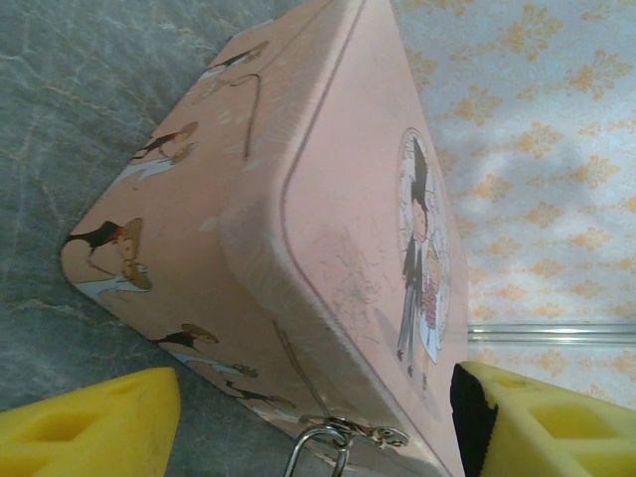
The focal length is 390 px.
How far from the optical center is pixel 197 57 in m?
0.19

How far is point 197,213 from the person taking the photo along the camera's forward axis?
98 millimetres

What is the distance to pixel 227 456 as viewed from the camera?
0.18 m

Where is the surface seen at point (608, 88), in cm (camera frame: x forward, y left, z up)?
(42.8, -32.7, 16.6)

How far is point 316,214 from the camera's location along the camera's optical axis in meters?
0.10

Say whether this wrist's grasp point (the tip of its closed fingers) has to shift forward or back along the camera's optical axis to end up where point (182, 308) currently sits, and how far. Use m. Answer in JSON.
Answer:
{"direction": "forward", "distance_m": 0.020}

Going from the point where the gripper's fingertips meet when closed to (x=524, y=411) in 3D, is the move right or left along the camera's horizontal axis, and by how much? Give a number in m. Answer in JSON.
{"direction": "right", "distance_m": 0.035}

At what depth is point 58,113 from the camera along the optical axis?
130mm

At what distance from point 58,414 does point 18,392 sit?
0.187 feet

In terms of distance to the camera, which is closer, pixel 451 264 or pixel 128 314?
pixel 128 314

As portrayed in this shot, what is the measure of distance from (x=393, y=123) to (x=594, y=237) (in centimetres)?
59.0

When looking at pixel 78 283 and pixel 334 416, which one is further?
pixel 334 416

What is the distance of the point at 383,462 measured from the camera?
20.5cm

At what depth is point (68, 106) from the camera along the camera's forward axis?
133 millimetres

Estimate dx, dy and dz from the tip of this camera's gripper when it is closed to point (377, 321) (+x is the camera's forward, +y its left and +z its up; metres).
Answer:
(0.037, -0.020, 0.007)

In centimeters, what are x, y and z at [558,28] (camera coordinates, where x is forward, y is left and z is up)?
(39.2, -24.9, 21.4)

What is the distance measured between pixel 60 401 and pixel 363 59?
0.14 meters

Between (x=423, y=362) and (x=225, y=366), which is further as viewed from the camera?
(x=423, y=362)

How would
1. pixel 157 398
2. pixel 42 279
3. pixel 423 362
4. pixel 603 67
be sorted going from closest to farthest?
pixel 157 398 < pixel 42 279 < pixel 423 362 < pixel 603 67

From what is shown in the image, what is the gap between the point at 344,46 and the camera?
133mm

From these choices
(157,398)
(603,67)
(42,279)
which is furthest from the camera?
(603,67)

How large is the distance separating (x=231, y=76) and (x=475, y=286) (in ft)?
2.36

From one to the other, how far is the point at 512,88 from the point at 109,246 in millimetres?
480

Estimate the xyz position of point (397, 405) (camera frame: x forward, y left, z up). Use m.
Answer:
(0.138, -0.030, -0.059)

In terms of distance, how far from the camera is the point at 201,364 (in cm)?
15.5

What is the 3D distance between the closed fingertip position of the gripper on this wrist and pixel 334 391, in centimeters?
4.4

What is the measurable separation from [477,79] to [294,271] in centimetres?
45.4
